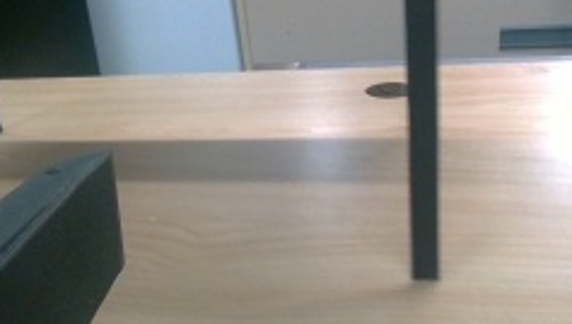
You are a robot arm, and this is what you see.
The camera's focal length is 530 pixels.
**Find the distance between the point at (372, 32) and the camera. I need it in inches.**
Maybe 64.6 in.

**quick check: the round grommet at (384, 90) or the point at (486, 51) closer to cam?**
The nearer one is the round grommet at (384, 90).

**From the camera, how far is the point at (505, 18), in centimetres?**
Roughly 151.4 cm.

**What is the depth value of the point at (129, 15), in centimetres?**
177.4 cm.

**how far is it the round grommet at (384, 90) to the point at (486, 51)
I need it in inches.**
approx 45.4 in

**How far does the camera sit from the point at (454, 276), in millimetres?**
About 267 mm from the camera.

